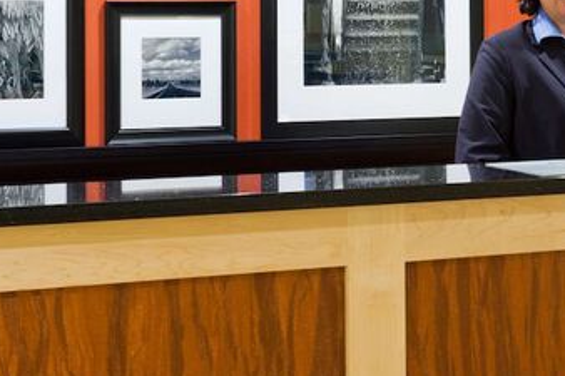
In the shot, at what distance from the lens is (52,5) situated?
308 centimetres

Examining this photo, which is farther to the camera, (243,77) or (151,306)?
(243,77)

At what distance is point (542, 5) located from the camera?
238 centimetres

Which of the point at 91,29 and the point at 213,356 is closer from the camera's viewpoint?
the point at 213,356

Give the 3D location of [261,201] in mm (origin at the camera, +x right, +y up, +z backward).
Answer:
(-27, -17, -1362)

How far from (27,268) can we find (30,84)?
6.16 feet

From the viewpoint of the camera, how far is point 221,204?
1345mm

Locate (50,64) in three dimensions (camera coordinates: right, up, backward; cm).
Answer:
(-67, 36, -308)

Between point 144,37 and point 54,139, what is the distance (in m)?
0.40

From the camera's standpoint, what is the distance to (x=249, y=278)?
1383 millimetres

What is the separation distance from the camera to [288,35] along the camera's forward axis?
3295mm

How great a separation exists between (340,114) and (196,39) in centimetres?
51

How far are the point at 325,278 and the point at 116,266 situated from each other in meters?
0.28

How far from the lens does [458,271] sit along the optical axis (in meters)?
1.46

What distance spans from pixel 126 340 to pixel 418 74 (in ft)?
7.42

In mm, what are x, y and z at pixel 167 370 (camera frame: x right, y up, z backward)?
(-145, -230, -1352)

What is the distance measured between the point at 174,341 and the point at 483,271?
1.44 feet

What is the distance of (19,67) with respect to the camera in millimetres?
3054

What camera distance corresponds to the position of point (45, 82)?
3084 mm

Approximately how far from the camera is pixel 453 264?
146 cm

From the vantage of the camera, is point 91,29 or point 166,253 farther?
point 91,29
